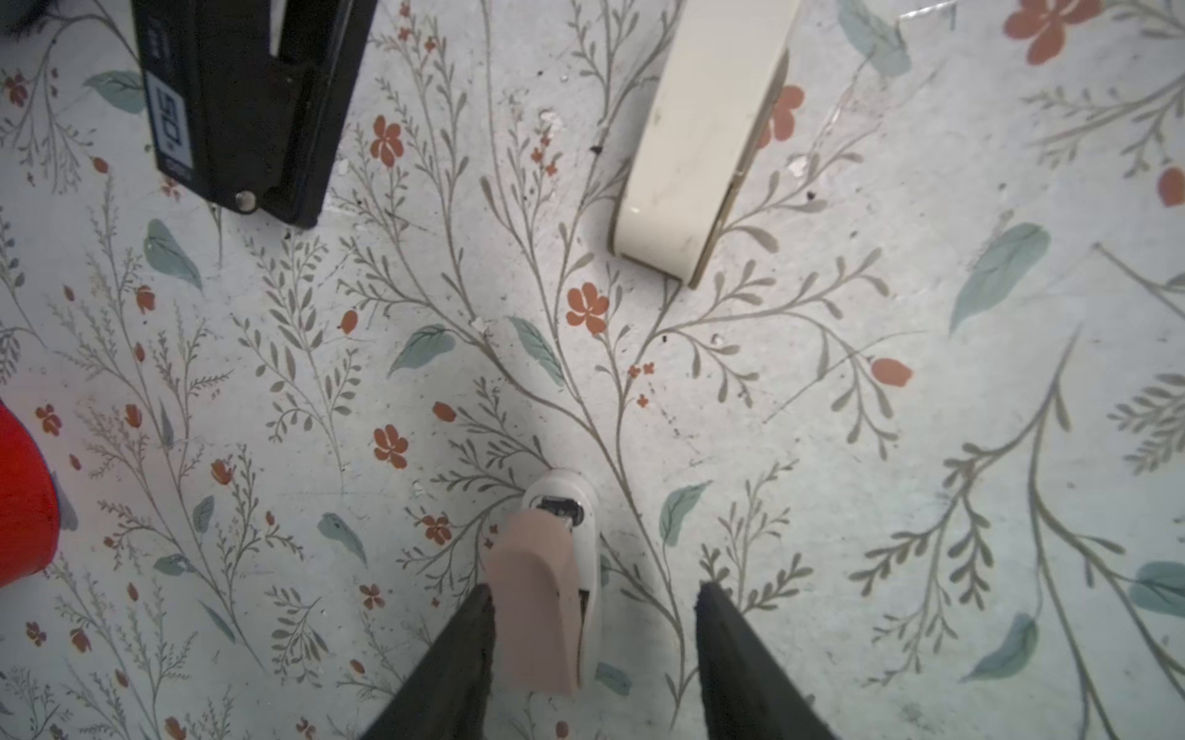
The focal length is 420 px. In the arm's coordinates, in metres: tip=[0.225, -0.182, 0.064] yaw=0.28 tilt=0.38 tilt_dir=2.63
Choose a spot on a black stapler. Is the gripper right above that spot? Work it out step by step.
Black stapler: pixel (244, 109)
Going straight down, the gripper lands at: (631, 494)
Error right in the picture ≈ -0.111 m
Error up in the picture ≈ 0.115 m
Picture right, in the arm's axes = (cos(yaw), sin(yaw)) = (cos(0.28), sin(0.28)) = (0.961, 0.276)
Picture up, in the arm's axes = (-sin(yaw), cos(yaw)) = (-0.276, 0.961)
Move = error right × picture right + error up × picture up = -0.111 × (0.961, 0.276) + 0.115 × (-0.276, 0.961) = (-0.138, 0.080) m
Target = tip + move = (0.225, -0.182) + (-0.138, 0.080) = (0.087, -0.102) m
Length of the move = √((-0.138)² + 0.080²) = 0.160 m
Lined up (within 0.02 m)? 0.160 ≥ 0.02, so no
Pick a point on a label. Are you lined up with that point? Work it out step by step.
Label: pixel (166, 103)
Going straight down, the gripper lands at: (631, 494)
Error right in the picture ≈ -0.127 m
Error up in the picture ≈ 0.116 m
Picture right, in the arm's axes = (cos(yaw), sin(yaw)) = (cos(0.28), sin(0.28)) = (0.961, 0.276)
Picture up, in the arm's axes = (-sin(yaw), cos(yaw)) = (-0.276, 0.961)
Move = error right × picture right + error up × picture up = -0.127 × (0.961, 0.276) + 0.116 × (-0.276, 0.961) = (-0.154, 0.076) m
Target = tip + move = (0.225, -0.182) + (-0.154, 0.076) = (0.071, -0.106) m
Length of the move = √((-0.154)² + 0.076²) = 0.172 m
Lined up (within 0.02 m)? 0.172 ≥ 0.02, so no
